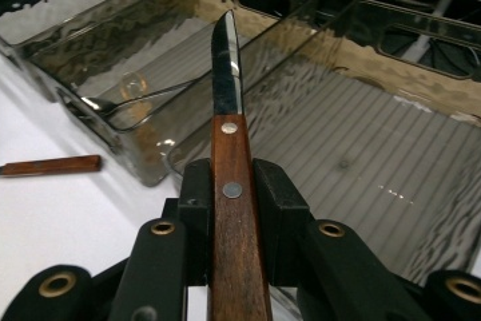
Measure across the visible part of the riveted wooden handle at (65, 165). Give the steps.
Physical size ≈ 9.8 cm
Edge pixels: (3, 171), (101, 162)
Size in the image = √((101 - 3)² + (171 - 162)²) = 98 px
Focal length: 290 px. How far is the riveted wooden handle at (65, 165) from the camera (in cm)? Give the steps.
Depth = focal length · physical size / size in the image = 290 · 9.8 / 98 = 29.0 cm
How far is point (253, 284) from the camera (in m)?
0.07
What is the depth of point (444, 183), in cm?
23.7
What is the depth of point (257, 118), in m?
0.25
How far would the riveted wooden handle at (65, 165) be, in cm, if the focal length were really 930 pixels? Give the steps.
Depth = focal length · physical size / size in the image = 930 · 9.8 / 98 = 93.0 cm
